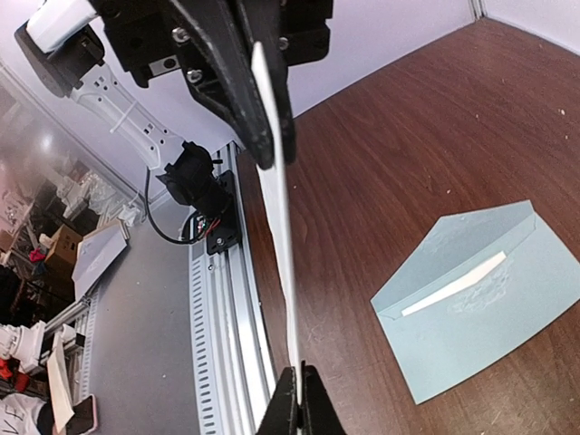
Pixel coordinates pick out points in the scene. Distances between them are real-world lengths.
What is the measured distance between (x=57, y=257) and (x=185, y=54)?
9.960 ft

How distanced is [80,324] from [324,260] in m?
0.673

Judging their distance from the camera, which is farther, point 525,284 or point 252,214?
point 252,214

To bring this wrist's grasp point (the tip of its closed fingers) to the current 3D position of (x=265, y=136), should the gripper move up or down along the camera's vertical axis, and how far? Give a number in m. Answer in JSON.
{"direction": "up", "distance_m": 0.074}

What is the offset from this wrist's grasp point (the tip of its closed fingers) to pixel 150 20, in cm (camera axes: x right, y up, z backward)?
(-6.5, 14.1, -1.4)

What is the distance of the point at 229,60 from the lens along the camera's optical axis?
0.075 meters

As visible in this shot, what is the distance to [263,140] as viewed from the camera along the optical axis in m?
0.075

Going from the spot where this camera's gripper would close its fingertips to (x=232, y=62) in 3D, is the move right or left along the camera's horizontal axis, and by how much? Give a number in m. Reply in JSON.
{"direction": "left", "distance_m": 0.018}

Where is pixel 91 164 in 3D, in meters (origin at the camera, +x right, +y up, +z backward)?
(-0.492, 0.124, -0.630)

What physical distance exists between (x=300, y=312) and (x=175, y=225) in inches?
15.01

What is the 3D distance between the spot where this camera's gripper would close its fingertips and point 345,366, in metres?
0.239

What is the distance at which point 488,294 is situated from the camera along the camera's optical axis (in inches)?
10.32

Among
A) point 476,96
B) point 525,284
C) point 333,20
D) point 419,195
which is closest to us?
point 525,284

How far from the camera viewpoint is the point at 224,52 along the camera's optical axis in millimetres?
74

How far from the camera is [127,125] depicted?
1.259 feet

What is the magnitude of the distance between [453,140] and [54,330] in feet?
3.521

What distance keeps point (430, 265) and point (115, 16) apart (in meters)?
0.328

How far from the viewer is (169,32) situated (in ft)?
0.347

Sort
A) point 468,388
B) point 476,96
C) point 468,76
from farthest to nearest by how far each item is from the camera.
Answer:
point 468,76 > point 476,96 > point 468,388

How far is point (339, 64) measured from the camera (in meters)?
0.608

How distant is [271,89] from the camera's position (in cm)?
7.5

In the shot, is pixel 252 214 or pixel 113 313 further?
pixel 113 313

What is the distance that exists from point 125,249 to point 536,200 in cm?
82.3

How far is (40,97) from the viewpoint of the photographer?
19.32 inches

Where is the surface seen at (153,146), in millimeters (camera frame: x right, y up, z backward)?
(-210, 103, -419)

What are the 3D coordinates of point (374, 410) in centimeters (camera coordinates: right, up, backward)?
(8.0, -19.4, -25.6)

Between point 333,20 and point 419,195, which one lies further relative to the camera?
point 333,20
